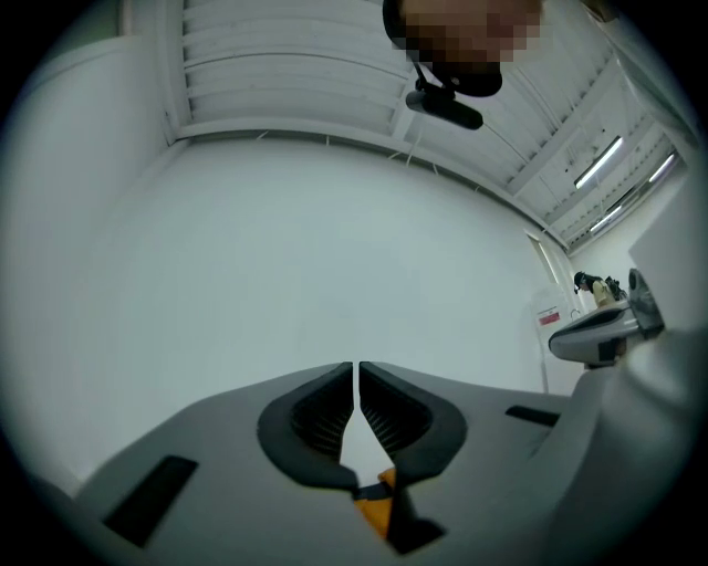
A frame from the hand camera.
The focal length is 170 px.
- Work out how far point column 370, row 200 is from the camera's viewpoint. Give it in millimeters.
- 909 millimeters
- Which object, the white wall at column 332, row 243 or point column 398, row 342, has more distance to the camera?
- the white wall at column 332, row 243
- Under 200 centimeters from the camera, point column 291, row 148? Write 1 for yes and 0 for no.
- 1
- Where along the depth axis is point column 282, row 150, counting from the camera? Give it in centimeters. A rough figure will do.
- 96 centimeters
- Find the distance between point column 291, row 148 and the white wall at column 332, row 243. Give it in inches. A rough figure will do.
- 37 inches
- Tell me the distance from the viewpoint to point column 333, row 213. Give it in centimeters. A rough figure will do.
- 79 centimeters
